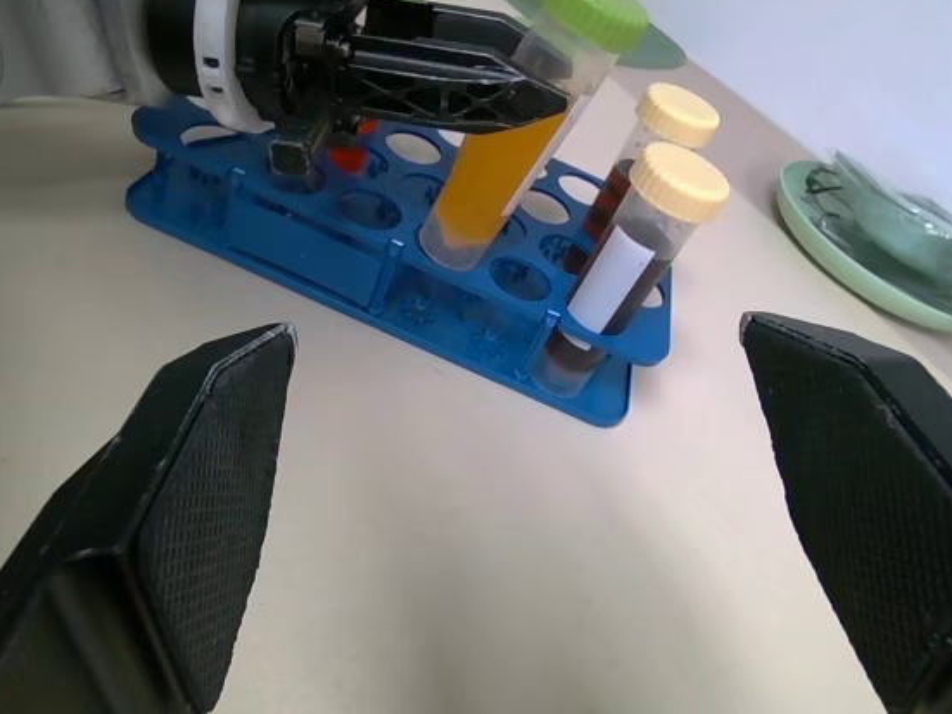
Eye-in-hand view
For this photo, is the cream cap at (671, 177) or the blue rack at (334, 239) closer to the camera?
the cream cap
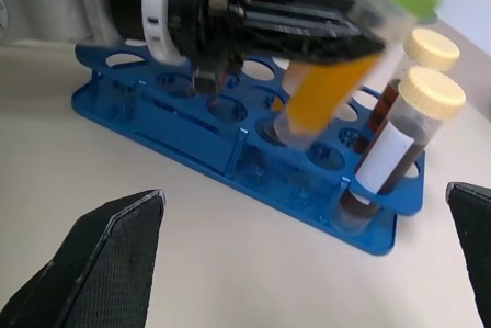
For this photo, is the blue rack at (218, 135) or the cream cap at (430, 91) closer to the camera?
the cream cap
